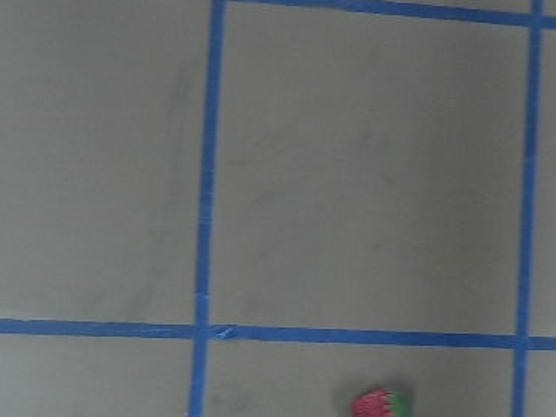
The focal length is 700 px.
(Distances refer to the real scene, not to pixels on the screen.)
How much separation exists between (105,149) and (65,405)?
0.18 meters

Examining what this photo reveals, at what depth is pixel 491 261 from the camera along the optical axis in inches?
20.60

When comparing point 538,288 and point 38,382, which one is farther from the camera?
point 538,288

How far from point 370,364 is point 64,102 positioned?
0.930 feet

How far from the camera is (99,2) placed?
50.0 centimetres

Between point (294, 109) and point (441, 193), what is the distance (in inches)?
4.88

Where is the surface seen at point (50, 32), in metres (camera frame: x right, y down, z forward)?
(-0.156, -0.121, 0.493)

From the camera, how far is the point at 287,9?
0.52 m

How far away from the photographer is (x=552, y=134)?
53.9cm

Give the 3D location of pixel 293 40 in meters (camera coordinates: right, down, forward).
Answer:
(0.011, -0.120, 0.517)

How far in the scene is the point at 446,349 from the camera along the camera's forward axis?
0.51m

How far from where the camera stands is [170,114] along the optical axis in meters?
0.50

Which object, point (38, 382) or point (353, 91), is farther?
point (353, 91)

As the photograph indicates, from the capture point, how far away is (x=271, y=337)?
1.620 ft

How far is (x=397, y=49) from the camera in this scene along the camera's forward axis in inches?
20.79

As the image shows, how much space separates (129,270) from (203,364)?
0.274ft

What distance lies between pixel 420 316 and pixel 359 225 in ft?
0.26

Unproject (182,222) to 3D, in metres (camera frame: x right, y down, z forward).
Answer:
(-0.067, 0.010, 0.493)

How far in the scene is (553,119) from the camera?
54.1 cm

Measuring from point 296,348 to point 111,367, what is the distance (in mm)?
130
